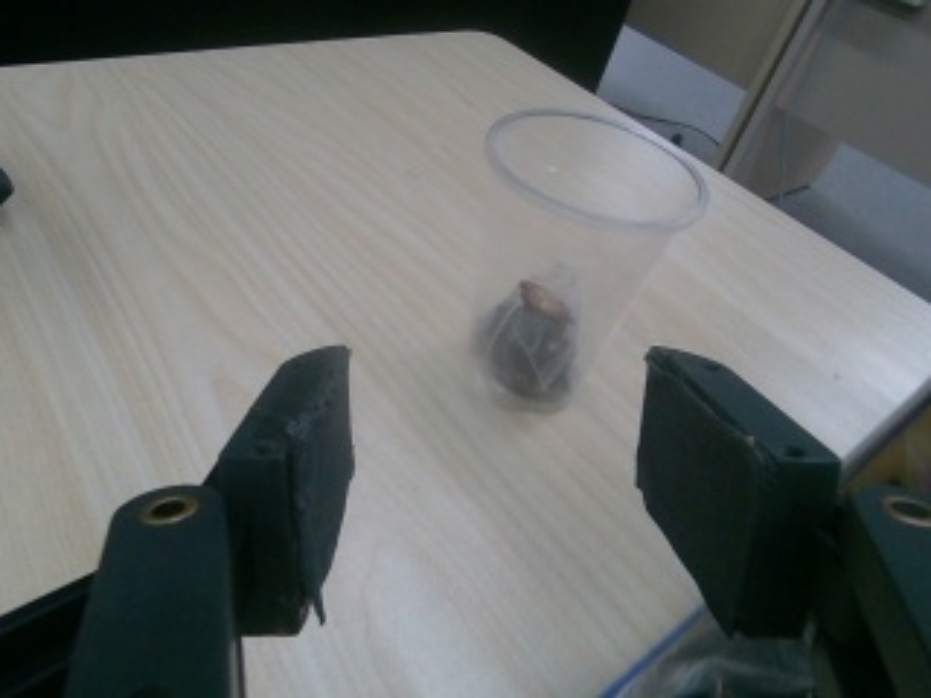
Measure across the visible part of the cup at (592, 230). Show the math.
True size ~ 9.2 cm
Opposite edges: (583, 376), (599, 118)
Apparent size = sqrt((599 - 583)**2 + (376 - 118)**2) = 258 px
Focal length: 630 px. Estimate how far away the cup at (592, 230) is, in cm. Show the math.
Distance = focal length * true size / apparent size = 630 * 9.2 / 258 = 22.5 cm
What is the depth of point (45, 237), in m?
0.273
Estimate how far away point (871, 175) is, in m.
1.918
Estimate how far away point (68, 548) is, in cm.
18.2
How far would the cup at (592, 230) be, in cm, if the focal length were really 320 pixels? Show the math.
Distance = focal length * true size / apparent size = 320 * 9.2 / 258 = 11.4 cm
